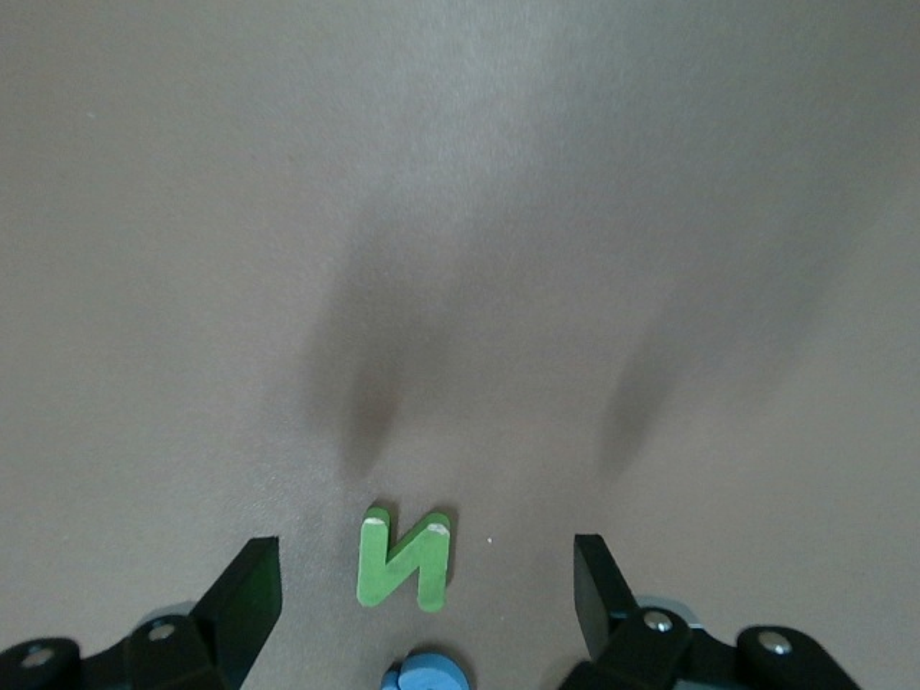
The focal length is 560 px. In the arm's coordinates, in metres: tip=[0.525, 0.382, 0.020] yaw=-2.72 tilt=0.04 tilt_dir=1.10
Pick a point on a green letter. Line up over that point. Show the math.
Green letter: at (423, 552)
Going straight down, the gripper lands at: (433, 512)
Gap right in the picture ≈ -0.003 m
Gap up in the picture ≈ -0.013 m
Picture right, in the arm's axes = (cos(yaw), sin(yaw)) = (cos(-2.72), sin(-2.72)) = (-0.912, -0.409)
Picture up, in the arm's axes = (-sin(yaw), cos(yaw)) = (0.409, -0.912)
Move = gap right * picture right + gap up * picture up = -0.003 * (-0.912, -0.409) + (-0.013) * (0.409, -0.912) = (-0.003, 0.013) m
Target = tip + move = (0.525, 0.382) + (-0.003, 0.013) = (0.522, 0.395) m
Distance to move = sqrt((-0.003)^2 + 0.013^2) = 0.013 m
Lined up already (within 0.02 m)? 0.013 < 0.02, so yes
